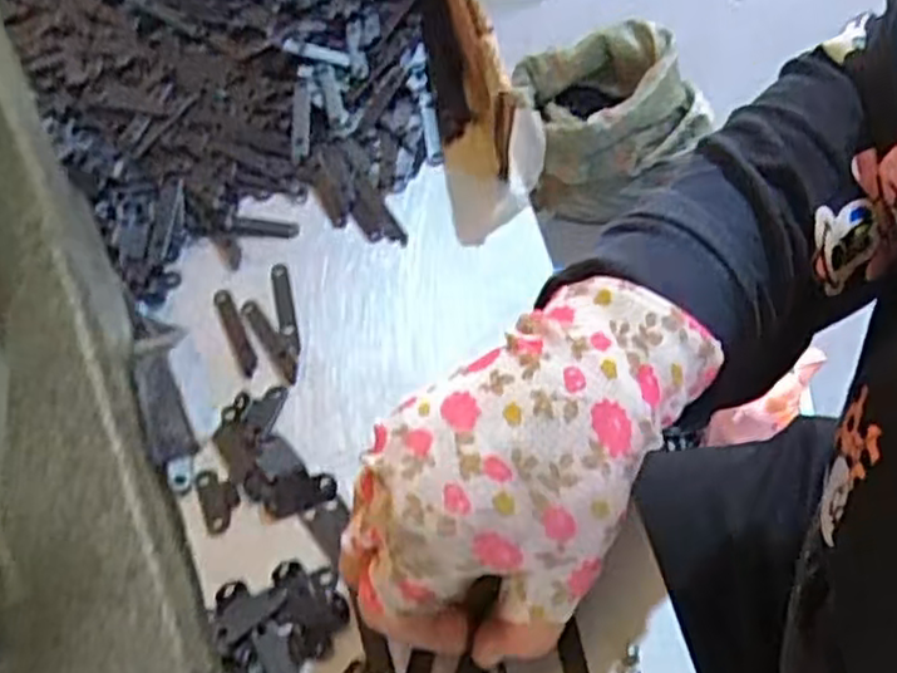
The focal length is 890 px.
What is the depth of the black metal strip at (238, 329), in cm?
41.8
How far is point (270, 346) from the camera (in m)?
0.406
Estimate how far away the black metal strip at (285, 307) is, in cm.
42.3
